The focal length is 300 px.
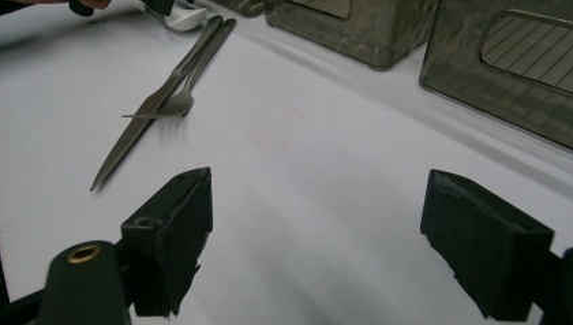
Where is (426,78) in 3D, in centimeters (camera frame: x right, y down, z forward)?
(9.7, -5.8, 20.3)

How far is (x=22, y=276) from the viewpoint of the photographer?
151 mm

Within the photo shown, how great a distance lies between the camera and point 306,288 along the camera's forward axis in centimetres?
12.9

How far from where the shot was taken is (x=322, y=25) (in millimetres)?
245

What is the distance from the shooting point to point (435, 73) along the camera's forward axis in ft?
0.64

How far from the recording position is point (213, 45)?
0.932 feet

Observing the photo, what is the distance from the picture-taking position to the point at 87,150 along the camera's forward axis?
211 millimetres

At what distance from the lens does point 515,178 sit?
0.15 m

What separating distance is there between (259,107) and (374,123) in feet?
0.27

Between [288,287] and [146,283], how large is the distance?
3.14 inches

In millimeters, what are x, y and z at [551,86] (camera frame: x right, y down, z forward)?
(136, -39, 150)

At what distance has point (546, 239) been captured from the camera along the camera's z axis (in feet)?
0.20

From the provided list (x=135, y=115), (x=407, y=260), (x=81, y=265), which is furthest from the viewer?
(x=135, y=115)

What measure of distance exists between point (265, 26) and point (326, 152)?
0.19 m

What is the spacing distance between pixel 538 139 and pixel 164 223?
199mm

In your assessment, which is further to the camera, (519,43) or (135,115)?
(135,115)

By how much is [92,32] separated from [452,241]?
0.43 m

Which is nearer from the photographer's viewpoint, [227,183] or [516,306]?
[516,306]

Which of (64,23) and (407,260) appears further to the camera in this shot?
(64,23)

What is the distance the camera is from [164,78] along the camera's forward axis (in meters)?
0.26

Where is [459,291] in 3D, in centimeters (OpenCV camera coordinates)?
(7.1, 5.3, 12.0)

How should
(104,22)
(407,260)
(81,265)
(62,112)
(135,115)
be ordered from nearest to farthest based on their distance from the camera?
(81,265)
(407,260)
(135,115)
(62,112)
(104,22)

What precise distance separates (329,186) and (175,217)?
10.8 cm
